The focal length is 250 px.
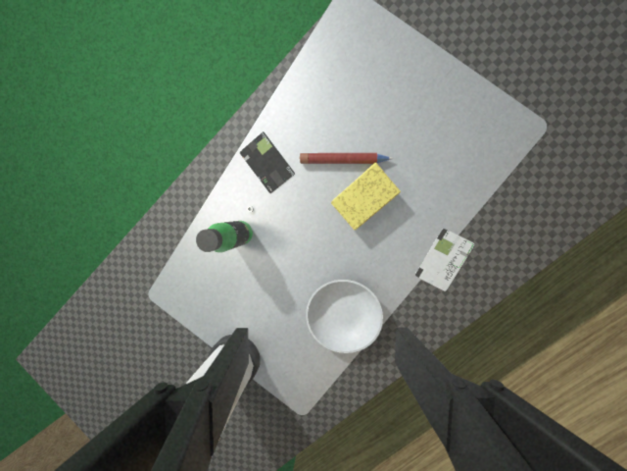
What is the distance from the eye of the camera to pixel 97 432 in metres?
0.509

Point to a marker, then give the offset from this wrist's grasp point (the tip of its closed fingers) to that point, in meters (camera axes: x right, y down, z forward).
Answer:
(342, 158), offset (0.038, -0.182, 0.228)

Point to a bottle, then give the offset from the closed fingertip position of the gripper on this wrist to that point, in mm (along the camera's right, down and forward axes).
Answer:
(224, 236), offset (-125, -64, 187)

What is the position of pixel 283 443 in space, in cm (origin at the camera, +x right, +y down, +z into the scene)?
(-5.5, 38.1, 46.0)

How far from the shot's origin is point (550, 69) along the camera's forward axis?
13.70 inches

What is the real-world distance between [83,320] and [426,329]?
0.632 meters

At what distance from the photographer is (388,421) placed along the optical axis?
0.700 meters

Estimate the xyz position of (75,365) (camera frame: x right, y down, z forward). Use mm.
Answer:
(-472, 258, 497)

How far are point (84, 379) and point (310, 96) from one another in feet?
2.237

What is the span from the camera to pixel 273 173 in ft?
1.339

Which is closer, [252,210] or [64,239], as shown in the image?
[252,210]

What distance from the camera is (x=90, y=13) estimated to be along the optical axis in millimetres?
1130

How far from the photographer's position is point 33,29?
117.1 cm

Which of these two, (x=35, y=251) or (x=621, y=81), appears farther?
(x=35, y=251)

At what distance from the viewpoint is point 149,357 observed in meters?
0.475

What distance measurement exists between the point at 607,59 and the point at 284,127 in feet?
1.486

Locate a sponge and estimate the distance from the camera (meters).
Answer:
(365, 196), 0.364 meters

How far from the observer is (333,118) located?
38.9 centimetres

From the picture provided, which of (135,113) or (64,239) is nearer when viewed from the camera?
(135,113)

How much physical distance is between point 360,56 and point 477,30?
0.540 feet

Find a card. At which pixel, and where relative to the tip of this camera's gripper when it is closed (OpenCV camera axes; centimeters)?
(444, 259), offset (19.9, -2.9, 24.1)

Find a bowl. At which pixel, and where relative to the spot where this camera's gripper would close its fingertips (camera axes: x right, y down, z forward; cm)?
[344,316], offset (4.6, 6.8, 26.6)
